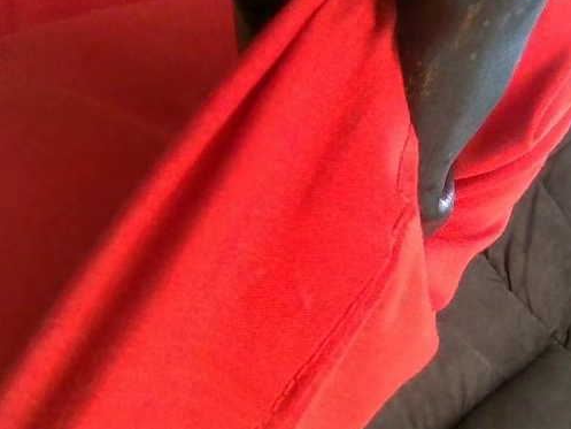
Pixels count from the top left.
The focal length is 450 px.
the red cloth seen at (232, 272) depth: 0.059 m
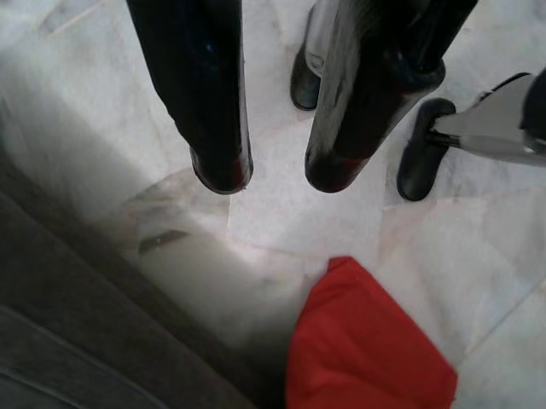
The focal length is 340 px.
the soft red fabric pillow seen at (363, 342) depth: 0.521 m
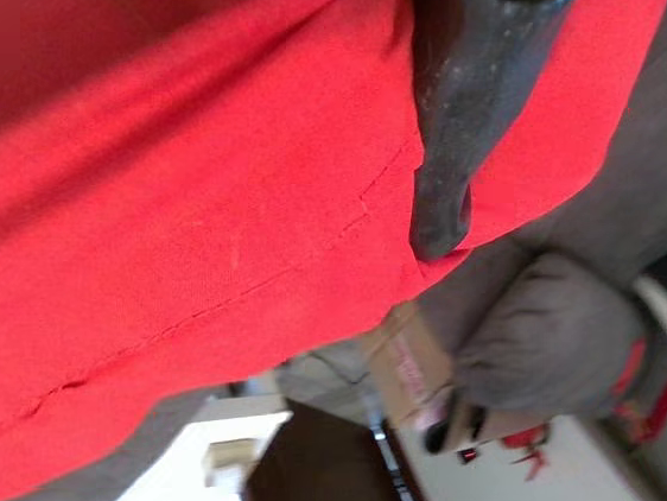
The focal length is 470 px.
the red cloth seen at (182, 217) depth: 0.063 m
